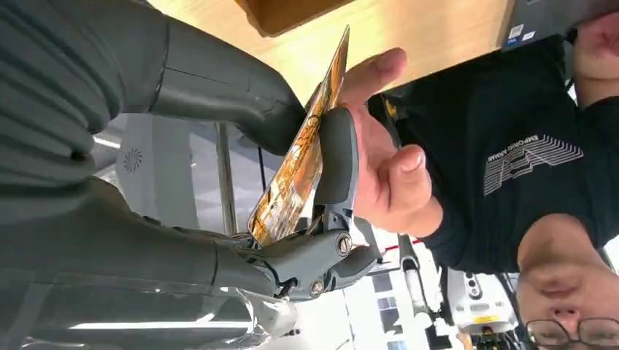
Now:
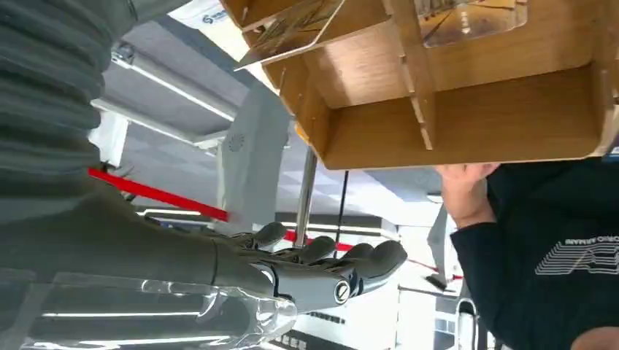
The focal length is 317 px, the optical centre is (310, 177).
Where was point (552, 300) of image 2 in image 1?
[493, 213]
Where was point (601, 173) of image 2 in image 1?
[497, 92]
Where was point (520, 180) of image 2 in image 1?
[436, 118]
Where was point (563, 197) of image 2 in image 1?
[475, 121]
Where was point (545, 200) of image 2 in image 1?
[462, 128]
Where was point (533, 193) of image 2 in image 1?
[450, 125]
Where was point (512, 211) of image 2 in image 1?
[436, 147]
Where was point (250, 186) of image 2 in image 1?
[163, 204]
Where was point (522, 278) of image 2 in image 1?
[463, 203]
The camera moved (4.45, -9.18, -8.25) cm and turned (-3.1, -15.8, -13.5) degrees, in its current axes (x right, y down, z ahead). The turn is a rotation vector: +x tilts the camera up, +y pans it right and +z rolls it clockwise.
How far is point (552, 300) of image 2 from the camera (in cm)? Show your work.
Match in image 1: (493, 213)
Lens distortion: small
Without the rotation = (493, 213) rotated by (3.1, 15.8, 13.5) degrees = (616, 265)
Disparity in x = 616 - 552 = 64 px
Pixels from centre = 616 - 310 = 306 px
Depth = (focal length * move right - pixels from centre * move ahead) / disparity = (317 * 4.45 - 306 * (-8.25)) / 64 = (1410.65 - (-2524.5)) / 64 = 3935.15 / 64 = 61.5 cm
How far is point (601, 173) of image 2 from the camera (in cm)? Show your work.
Match in image 1: (497, 92)
Lens distortion: small
Without the rotation = (497, 92) rotated by (3.1, 15.8, 13.5) degrees = (669, 120)
Disparity in x = 669 - 601 = 68 px
Pixels from centre = 669 - 310 = 359 px
Depth = (focal length * move right - pixels from centre * move ahead) / disparity = (317 * 4.45 - 359 * (-8.25)) / 68 = (1410.65 - (-2961.75)) / 68 = 4372.4 / 68 = 64.3 cm
